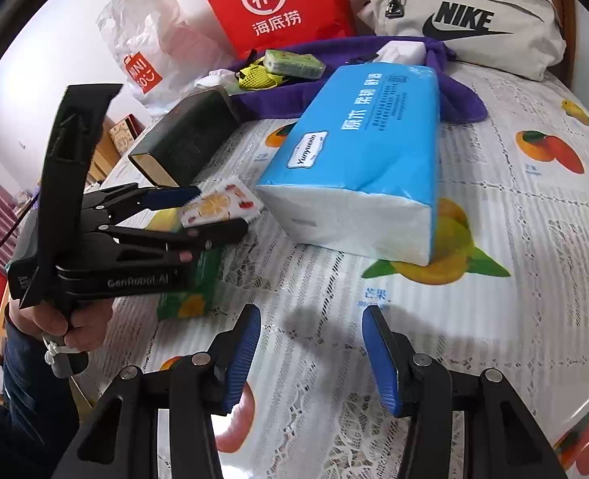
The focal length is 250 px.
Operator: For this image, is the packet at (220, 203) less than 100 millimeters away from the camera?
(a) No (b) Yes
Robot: (a) No
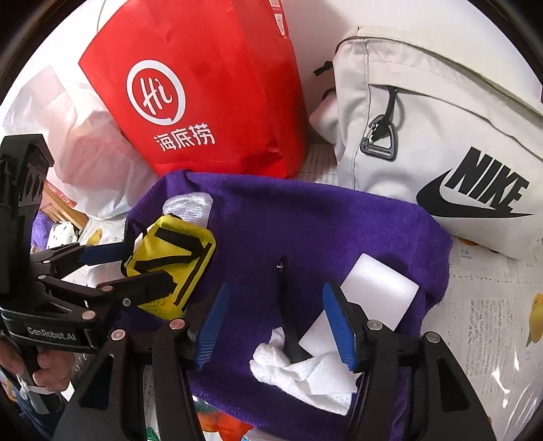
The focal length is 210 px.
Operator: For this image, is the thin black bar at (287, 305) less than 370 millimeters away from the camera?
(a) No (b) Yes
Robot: (b) Yes
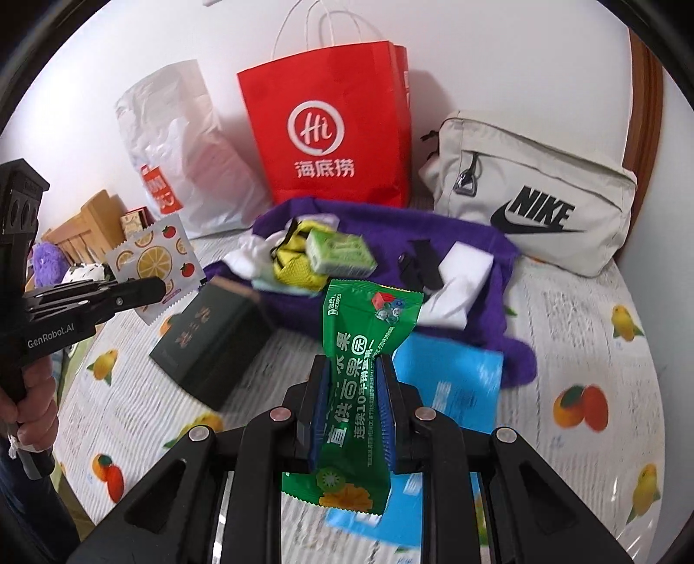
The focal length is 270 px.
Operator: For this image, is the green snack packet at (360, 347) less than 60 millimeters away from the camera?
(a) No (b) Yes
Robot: (a) No
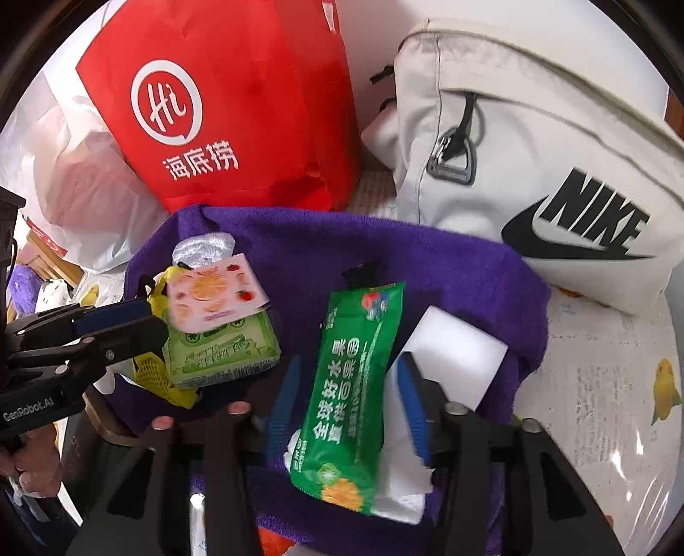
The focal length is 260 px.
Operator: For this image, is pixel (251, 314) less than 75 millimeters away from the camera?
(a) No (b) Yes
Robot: (a) No
